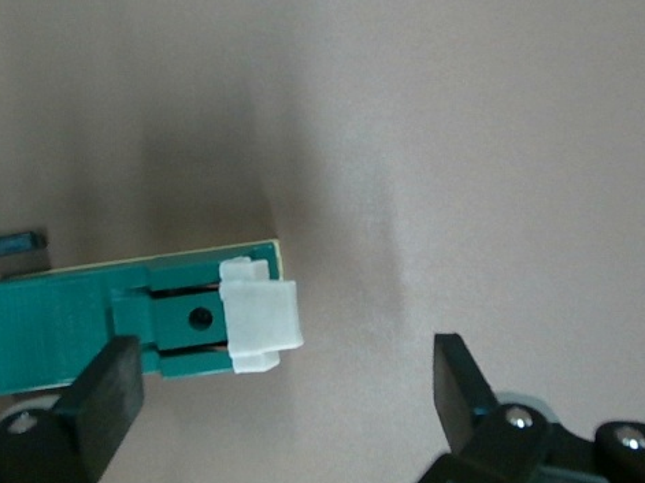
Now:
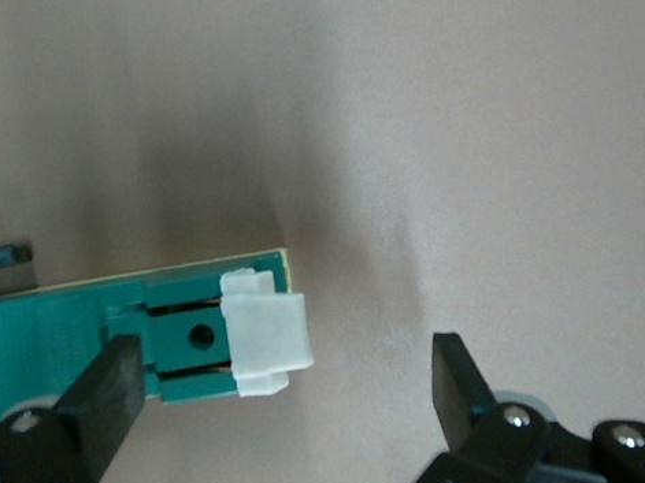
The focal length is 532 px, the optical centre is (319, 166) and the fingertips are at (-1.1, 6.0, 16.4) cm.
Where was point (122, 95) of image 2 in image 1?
[125, 91]
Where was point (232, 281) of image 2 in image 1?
[230, 268]
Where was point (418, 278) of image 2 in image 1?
[400, 270]
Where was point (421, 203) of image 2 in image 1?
[405, 201]
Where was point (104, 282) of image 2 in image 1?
[110, 266]
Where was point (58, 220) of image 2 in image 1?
[68, 207]
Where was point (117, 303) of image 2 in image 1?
[121, 286]
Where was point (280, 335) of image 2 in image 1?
[273, 318]
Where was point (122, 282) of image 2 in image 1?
[127, 267]
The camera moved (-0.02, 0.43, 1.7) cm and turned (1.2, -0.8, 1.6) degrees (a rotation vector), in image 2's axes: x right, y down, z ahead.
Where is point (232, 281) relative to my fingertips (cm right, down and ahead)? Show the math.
Match in image 1: (230, 268)
Lens distortion: small
Without the rotation = (230, 268) rotated by (-1.2, 0.8, -1.6) degrees = (240, 282)
Parallax in x = 240 - 232 = 8 px, too small to triangulate
Depth: about 17.2 cm
Right of the camera = (x - centre x) * depth / focal length = (232 - 319) * 17.2 / 532 = -2.8 cm
Down from the camera = (y - centre y) * depth / focal length = (281 - 166) * 17.2 / 532 = 3.7 cm
From the fingertips = (right, down, depth) - fingertips = (-2.8, 3.7, 17.2) - (-1.1, 6.0, 16.4) = (-1.7, -2.3, 0.8) cm
Would closing now pinch that exact spot? no
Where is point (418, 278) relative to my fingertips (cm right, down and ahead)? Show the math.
Match in image 1: (400, 270)
Lens distortion: small
Without the rotation = (400, 270) rotated by (-1.2, 0.8, -1.6) degrees = (411, 279)
Parallax in x = 411 - 418 = -7 px, too small to triangulate
Depth: about 22.8 cm
Right of the camera = (x - centre x) * depth / focal length = (418 - 319) * 22.8 / 532 = 4.2 cm
Down from the camera = (y - centre y) * depth / focal length = (278 - 166) * 22.8 / 532 = 4.8 cm
From the fingertips = (right, down, depth) - fingertips = (4.2, 4.8, 22.8) - (-1.1, 6.0, 16.4) = (5.3, -1.2, 6.4) cm
Would closing now pinch that exact spot? no
